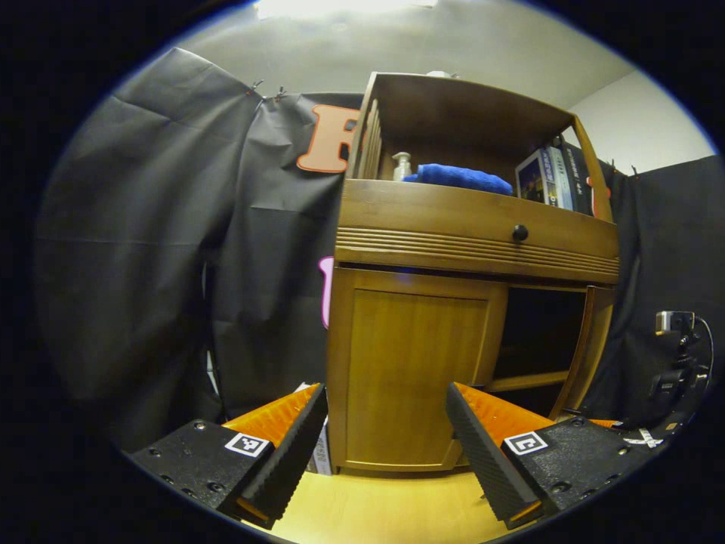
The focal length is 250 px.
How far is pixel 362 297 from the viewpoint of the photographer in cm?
36.0

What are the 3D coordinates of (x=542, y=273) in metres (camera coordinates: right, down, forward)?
(0.281, 0.003, 0.303)

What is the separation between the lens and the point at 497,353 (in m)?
0.33

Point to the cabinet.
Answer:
(478,227)

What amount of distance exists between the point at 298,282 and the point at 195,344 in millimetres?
379

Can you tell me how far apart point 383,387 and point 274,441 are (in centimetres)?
32.3

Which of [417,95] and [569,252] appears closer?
[569,252]

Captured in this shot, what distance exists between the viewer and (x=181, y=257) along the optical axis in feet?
1.52

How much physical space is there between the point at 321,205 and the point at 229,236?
305 mm

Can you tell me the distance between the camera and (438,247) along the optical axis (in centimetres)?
33.4

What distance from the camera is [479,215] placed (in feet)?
1.08

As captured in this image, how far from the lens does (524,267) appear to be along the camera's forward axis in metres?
0.31

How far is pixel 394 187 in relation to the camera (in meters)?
0.35

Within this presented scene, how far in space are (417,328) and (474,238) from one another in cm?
17.8

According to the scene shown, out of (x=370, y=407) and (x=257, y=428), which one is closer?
(x=257, y=428)

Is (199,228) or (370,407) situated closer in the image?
(370,407)

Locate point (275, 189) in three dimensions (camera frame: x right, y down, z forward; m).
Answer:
(-0.285, -0.299, 0.701)

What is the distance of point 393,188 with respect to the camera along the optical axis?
0.35 meters
